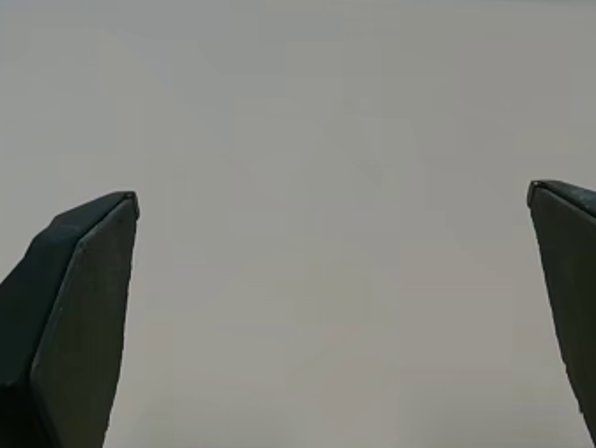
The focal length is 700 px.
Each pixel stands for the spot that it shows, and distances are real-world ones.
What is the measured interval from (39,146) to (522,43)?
0.255m

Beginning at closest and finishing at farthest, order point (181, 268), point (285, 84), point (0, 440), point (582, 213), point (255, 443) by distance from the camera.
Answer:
point (0, 440), point (582, 213), point (255, 443), point (181, 268), point (285, 84)

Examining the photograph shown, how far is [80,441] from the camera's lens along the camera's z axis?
93mm

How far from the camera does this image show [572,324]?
10.9cm

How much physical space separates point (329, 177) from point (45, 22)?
0.787ft

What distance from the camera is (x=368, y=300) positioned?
227 millimetres

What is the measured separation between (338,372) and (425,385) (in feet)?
0.081

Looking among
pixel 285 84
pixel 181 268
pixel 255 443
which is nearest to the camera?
pixel 255 443

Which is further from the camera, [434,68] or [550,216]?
[434,68]

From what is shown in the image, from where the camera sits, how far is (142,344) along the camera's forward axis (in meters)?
0.214

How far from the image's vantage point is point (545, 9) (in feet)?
1.355

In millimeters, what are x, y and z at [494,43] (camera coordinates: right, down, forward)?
(107, -99, 377)

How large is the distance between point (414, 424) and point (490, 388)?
0.025m

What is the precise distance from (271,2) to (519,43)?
6.05 inches

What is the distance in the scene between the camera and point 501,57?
0.363m

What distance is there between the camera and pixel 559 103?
32.5 centimetres

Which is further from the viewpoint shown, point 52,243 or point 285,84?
point 285,84

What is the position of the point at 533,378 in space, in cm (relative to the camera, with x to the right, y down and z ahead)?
(6.7, 4.4, 20.3)

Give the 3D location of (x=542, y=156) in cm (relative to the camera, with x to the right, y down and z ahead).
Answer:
(10.2, -2.8, 29.1)

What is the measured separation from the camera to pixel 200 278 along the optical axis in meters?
0.237

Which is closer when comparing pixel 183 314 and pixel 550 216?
pixel 550 216

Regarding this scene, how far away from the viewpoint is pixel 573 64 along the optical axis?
35.6 cm

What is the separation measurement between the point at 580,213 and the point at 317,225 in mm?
157
